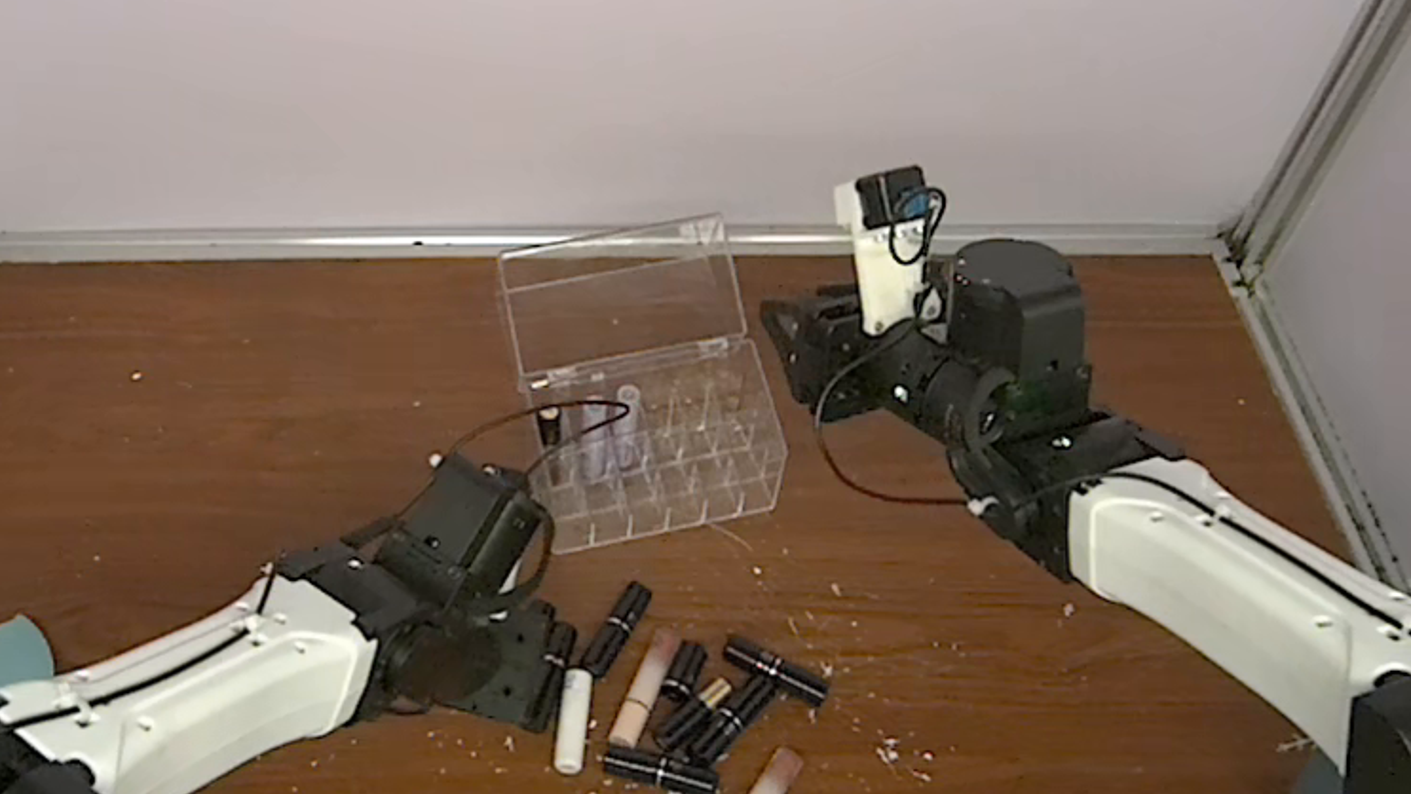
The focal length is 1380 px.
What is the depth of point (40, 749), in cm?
48.5
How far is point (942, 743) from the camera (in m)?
0.932
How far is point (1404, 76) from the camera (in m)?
1.076
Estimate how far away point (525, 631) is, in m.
0.818
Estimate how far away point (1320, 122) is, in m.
1.137
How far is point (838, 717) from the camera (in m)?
0.946
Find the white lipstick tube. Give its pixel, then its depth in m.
(572, 724), 0.931 m
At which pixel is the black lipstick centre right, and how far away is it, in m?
(707, 747), 0.917 m
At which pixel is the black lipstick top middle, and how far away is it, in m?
(633, 603), 0.987 m
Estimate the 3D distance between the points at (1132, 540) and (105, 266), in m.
0.936
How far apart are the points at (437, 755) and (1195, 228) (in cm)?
86.5
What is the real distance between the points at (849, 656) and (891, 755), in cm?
7.5
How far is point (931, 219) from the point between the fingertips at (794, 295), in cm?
14.3
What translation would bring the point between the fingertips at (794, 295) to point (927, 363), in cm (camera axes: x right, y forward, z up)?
4.8, -13.0, -4.5
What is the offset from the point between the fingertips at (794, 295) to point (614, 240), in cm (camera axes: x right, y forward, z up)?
-10.8, 13.7, 4.8
